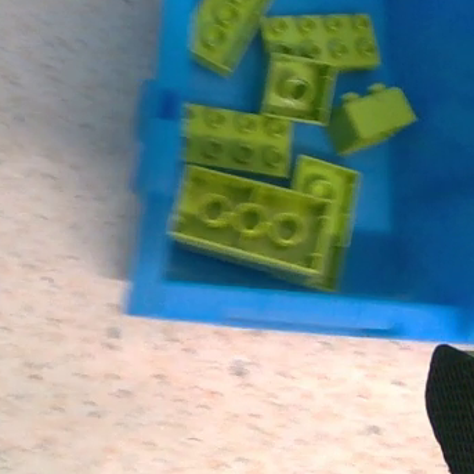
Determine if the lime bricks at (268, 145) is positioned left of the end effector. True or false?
false
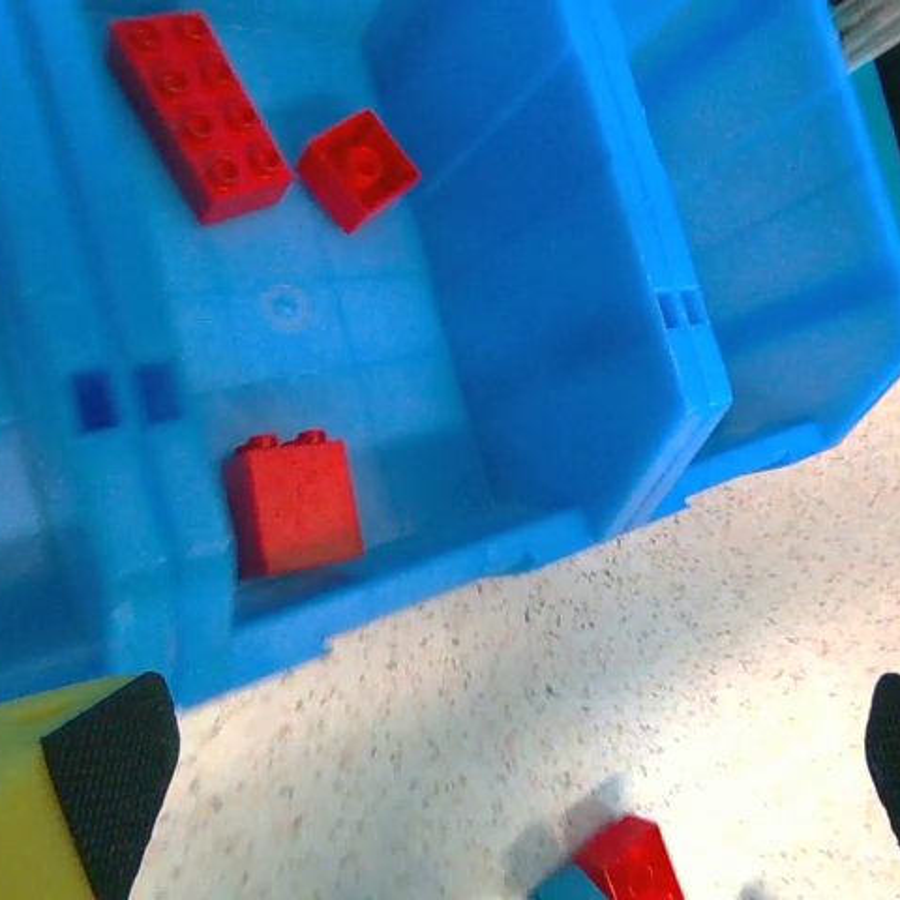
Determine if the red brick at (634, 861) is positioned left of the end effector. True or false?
false
